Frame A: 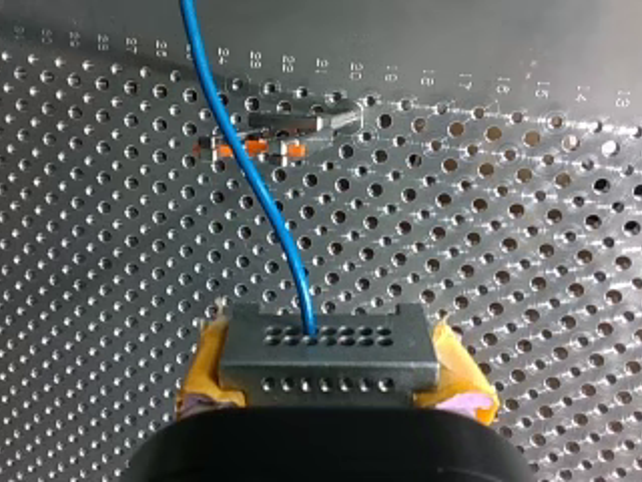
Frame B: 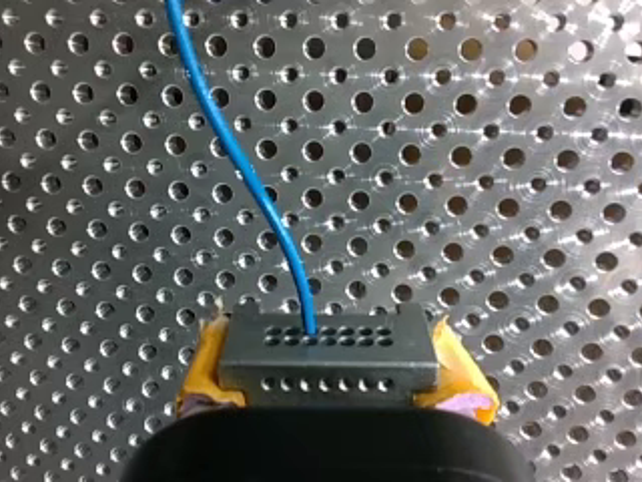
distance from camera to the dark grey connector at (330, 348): 12 centimetres
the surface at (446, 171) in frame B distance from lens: 25 centimetres
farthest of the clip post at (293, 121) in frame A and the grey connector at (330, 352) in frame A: the clip post
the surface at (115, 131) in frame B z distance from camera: 26 centimetres
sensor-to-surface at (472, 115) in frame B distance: 24 centimetres
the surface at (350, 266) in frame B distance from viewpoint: 26 centimetres
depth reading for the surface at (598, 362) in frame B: 26 centimetres
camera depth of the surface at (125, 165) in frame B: 27 centimetres
